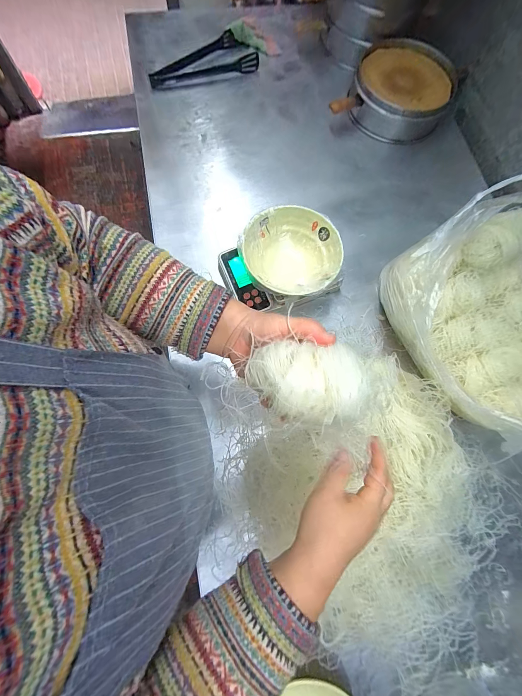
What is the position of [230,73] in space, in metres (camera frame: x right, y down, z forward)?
(-0.077, -0.692, 0.714)

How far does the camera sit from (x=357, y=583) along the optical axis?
0.42 metres

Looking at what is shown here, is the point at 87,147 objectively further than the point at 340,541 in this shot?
Yes

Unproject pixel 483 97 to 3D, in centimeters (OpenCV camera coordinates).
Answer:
(51.7, -58.0, 65.6)

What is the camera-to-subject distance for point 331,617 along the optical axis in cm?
42.3

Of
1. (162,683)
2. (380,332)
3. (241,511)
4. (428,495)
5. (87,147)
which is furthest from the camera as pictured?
(87,147)

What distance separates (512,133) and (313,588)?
95.0 cm

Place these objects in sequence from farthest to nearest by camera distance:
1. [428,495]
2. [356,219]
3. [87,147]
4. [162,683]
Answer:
[87,147]
[356,219]
[428,495]
[162,683]

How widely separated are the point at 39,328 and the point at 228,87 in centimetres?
84.9

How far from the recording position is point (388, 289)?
525mm

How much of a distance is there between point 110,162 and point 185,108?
1197 mm

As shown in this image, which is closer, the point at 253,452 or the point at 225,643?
the point at 225,643

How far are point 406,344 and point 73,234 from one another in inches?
20.30

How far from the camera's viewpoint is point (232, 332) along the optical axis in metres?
0.30

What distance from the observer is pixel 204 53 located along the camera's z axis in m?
0.71

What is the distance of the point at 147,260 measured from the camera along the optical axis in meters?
0.28

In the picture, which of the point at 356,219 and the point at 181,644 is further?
the point at 356,219

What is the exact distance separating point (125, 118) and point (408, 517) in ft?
7.06

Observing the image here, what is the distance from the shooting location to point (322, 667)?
1.401 feet

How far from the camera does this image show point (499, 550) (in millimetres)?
476

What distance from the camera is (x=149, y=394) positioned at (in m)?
0.24

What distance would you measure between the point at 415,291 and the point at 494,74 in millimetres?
608

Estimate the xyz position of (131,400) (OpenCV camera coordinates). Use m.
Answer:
(-0.100, 0.041, 0.218)
